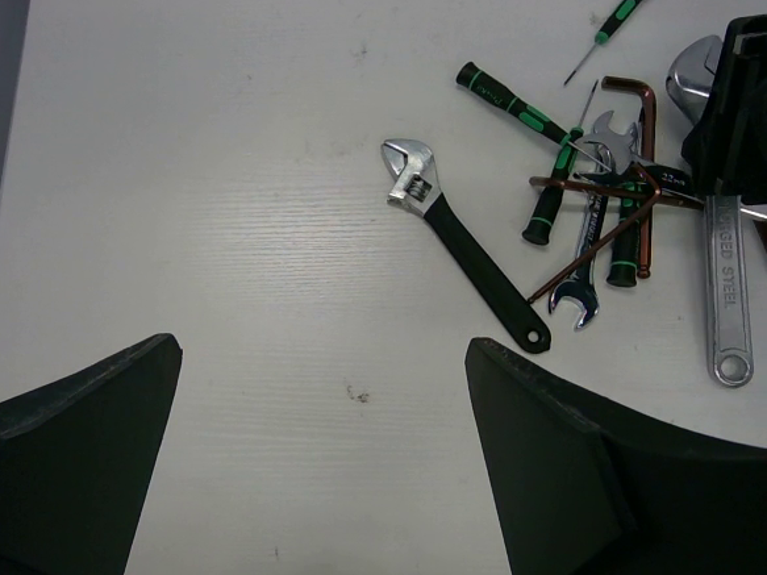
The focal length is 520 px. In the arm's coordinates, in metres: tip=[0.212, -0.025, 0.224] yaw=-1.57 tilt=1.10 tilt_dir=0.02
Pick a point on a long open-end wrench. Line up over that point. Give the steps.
Long open-end wrench: at (728, 282)
Spot straight below the gripper: (343, 380)
Error right in the image ≈ 0.274 m
Error up in the image ≈ 0.069 m
Image right, in the arm's axes = (cos(yaw), sin(yaw)) = (cos(-1.57), sin(-1.57)) = (0.001, -1.000)
Image up, in the arm's axes = (-sin(yaw), cos(yaw)) = (1.000, 0.001)
Move = error right × image right + error up × image up = 0.274 × (0.001, -1.000) + 0.069 × (1.000, 0.001) = (0.069, -0.274) m
New position = tip + move = (0.212, -0.025) + (0.069, -0.274) = (0.281, -0.299) m
Length of the move = √(0.069² + (-0.274)²) = 0.283 m
Lined up before moving (within 0.02 m)? 0.283 ≥ 0.02, so no
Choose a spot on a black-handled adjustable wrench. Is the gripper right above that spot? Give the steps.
Black-handled adjustable wrench: at (465, 261)
Spot straight below the gripper: (343, 380)
Error right in the image ≈ 0.087 m
Error up in the image ≈ 0.084 m
Image right, in the arm's axes = (cos(yaw), sin(yaw)) = (cos(-1.57), sin(-1.57)) = (0.001, -1.000)
Image up, in the arm's axes = (-sin(yaw), cos(yaw)) = (1.000, 0.001)
Move = error right × image right + error up × image up = 0.087 × (0.001, -1.000) + 0.084 × (1.000, 0.001) = (0.084, -0.087) m
New position = tip + move = (0.212, -0.025) + (0.084, -0.087) = (0.296, -0.112) m
Length of the move = √(0.084² + (-0.087)²) = 0.121 m
Lined up (within 0.02 m)? 0.121 ≥ 0.02, so no
